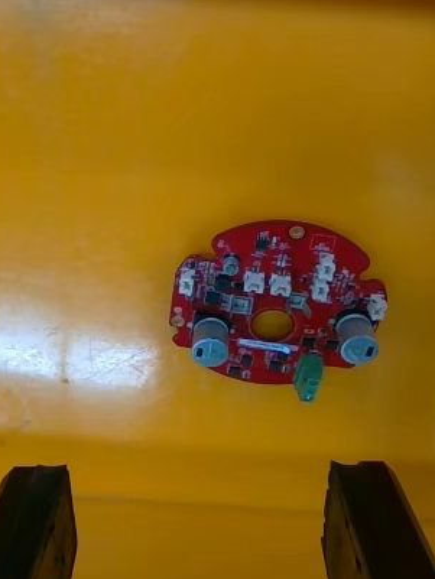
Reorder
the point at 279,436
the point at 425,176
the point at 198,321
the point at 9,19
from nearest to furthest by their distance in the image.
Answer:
the point at 9,19 < the point at 425,176 < the point at 198,321 < the point at 279,436

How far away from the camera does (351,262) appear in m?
0.239

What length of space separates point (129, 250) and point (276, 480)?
5.89 inches

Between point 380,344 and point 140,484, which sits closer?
point 380,344

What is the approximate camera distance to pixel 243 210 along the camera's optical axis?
0.780ft

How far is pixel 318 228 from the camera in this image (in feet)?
0.776

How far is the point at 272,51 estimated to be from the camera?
206 millimetres

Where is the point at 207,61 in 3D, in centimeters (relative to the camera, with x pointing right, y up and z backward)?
(-0.4, 8.7, -20.8)

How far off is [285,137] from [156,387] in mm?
136

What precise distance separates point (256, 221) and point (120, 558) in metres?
0.182

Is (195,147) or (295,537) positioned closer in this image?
(195,147)

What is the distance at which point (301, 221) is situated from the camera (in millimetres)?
240

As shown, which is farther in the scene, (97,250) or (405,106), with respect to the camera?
(97,250)

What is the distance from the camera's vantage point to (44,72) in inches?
8.24

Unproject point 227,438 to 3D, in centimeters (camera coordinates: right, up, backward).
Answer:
(0.5, -7.4, -29.8)

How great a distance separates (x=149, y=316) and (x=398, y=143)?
13.1 cm

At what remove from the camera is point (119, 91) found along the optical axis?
213 millimetres

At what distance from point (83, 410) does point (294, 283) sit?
12.6 cm

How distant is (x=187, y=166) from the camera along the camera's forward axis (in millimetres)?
228

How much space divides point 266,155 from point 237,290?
0.059 metres

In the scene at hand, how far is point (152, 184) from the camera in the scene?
23.2 centimetres

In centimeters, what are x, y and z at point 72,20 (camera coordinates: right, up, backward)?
(-5.4, 10.0, -20.0)

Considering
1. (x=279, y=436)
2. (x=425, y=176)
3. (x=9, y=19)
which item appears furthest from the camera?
(x=279, y=436)
